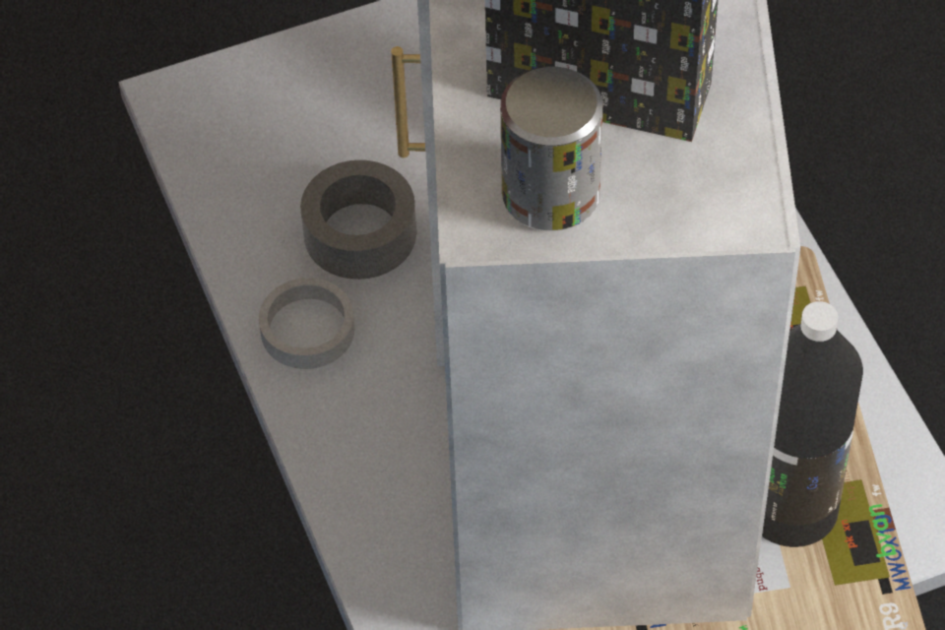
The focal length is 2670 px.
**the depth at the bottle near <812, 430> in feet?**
7.6

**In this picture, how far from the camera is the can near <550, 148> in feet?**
6.3

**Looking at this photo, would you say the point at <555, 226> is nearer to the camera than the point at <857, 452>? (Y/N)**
Y

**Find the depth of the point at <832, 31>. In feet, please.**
12.2

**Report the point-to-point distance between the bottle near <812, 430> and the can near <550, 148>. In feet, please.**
1.7

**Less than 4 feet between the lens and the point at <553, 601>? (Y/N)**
N

